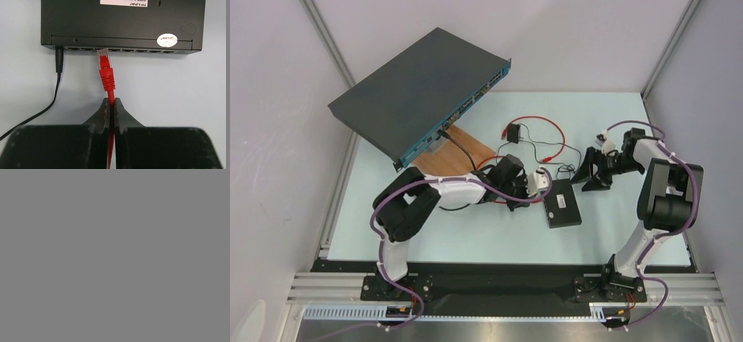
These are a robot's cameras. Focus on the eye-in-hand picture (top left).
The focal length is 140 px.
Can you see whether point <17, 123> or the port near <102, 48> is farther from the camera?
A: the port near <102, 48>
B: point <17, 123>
B
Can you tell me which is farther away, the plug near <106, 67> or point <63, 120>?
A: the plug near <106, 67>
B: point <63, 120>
B
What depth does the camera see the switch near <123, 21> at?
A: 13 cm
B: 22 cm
A
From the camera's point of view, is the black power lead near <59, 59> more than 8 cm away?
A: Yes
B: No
A
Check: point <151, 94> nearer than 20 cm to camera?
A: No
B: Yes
B
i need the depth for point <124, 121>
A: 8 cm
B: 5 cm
A
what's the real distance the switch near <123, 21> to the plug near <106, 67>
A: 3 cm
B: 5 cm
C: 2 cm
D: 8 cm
B
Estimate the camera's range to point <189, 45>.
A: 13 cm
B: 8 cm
A
